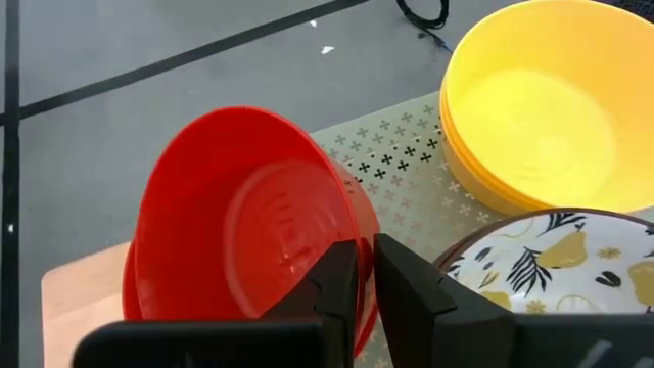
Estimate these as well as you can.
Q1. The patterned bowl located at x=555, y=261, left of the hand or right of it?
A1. Right

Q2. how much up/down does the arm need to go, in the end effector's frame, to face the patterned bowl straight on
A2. Down: 26 millimetres

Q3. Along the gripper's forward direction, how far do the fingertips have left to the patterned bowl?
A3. 32 millimetres

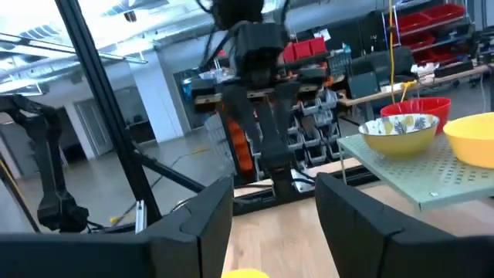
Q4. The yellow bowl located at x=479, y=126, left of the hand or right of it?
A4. Right

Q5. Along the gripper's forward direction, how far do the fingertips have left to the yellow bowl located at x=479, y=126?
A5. 245 millimetres

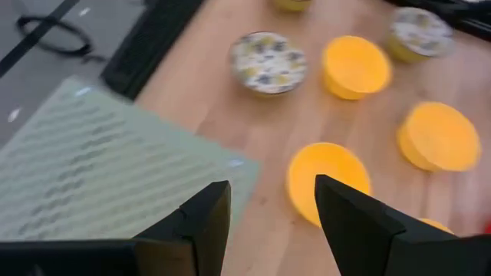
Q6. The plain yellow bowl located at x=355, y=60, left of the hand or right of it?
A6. Right

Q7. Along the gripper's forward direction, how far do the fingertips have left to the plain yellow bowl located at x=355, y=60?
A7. 385 millimetres

